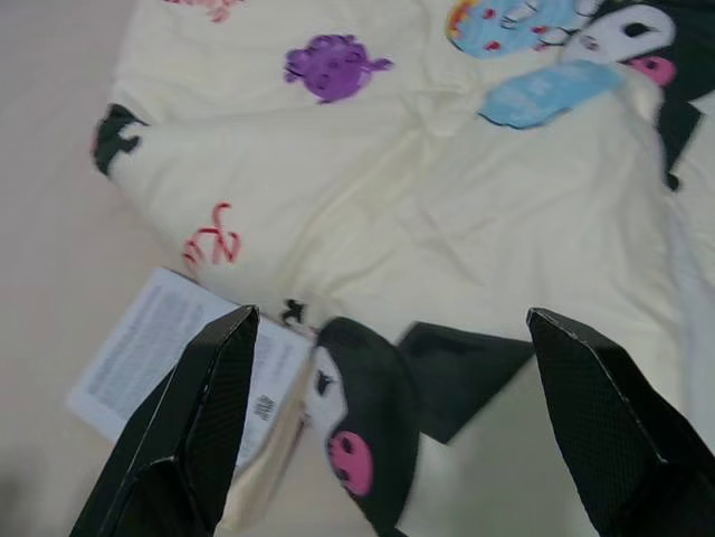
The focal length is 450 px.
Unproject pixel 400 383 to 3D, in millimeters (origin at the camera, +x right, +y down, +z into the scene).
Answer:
(26, 70, 260)

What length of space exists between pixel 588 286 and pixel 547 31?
0.316 metres

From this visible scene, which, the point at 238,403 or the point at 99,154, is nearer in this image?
the point at 238,403

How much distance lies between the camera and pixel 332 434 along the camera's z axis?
0.288 metres

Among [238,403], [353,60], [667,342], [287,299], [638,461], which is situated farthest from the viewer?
[353,60]

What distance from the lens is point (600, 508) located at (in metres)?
0.079

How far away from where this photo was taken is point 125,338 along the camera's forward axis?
0.406m

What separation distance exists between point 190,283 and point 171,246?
0.125 feet

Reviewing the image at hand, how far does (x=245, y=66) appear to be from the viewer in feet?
1.642

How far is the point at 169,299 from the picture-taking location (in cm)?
40.8

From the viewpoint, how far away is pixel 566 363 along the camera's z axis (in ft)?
0.307

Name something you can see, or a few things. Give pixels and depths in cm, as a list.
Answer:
- book (153, 345): 39.3 cm

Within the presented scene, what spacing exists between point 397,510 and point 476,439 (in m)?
0.062

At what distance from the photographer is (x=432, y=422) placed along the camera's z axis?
0.245 meters

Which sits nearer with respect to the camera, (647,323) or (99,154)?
(647,323)

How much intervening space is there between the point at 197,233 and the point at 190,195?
1.24 inches

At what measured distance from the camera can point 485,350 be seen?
245mm

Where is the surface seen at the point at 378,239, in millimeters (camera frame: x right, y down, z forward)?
(15, -14, 294)
